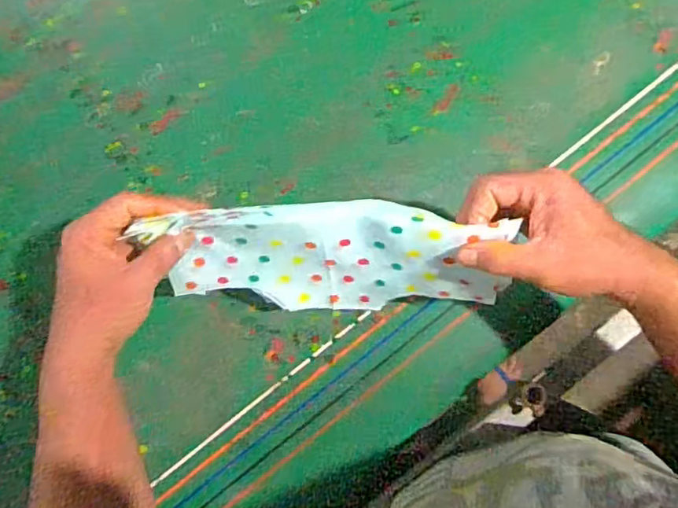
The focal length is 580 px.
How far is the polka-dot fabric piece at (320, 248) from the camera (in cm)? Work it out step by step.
Endpoints: (122, 237), (520, 227)
True span ≈ 33.5 cm
Span in the image = √((520 - 122)² + (237 - 227)²) = 398 px
Distance from the camera = focal length · true span / span in the image = 580 · 33.5 / 398 = 48.8 cm
